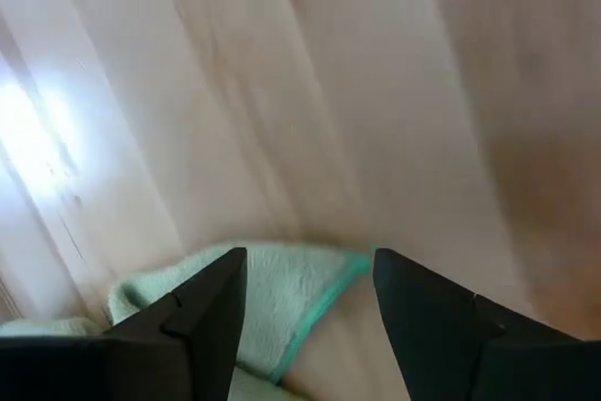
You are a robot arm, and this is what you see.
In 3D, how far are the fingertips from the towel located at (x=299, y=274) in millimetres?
38
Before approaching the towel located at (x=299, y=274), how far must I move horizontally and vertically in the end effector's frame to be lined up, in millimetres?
4 to the left / 22 down
